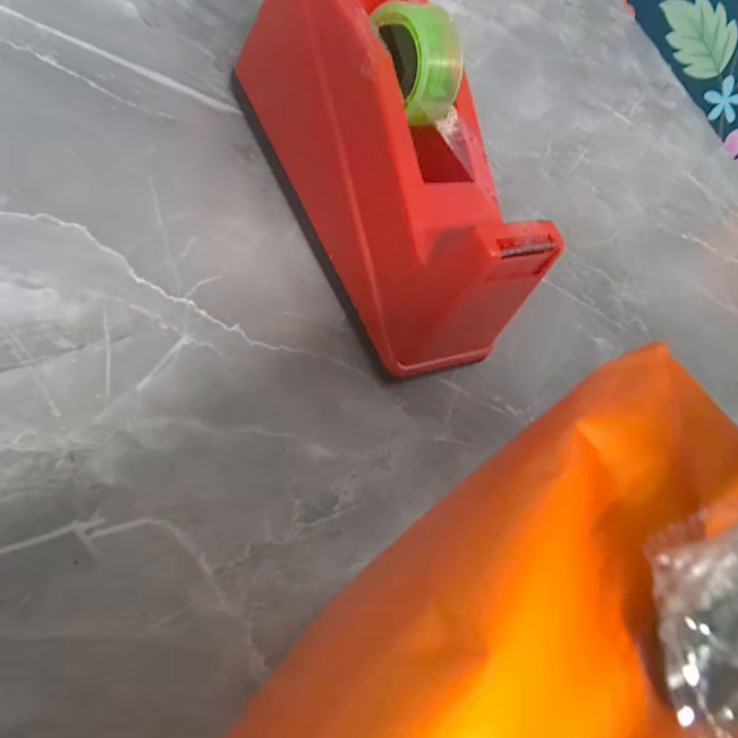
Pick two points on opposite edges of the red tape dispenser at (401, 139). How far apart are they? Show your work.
Actual span ≈ 8.1 cm
Edge pixels: (291, 201), (474, 100)
Span in pixels = √((474 - 291)² + (201 - 100)²) = 209 px
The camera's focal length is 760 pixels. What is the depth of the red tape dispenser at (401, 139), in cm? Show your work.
Depth = focal length × actual span / span in pixels = 760 × 8.1 / 209 = 29.5 cm
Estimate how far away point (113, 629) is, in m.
0.21
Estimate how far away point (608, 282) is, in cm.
41.6
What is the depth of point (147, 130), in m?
0.30
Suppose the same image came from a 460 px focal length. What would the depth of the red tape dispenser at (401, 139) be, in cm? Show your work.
Depth = focal length × actual span / span in pixels = 460 × 8.1 / 209 = 17.8 cm
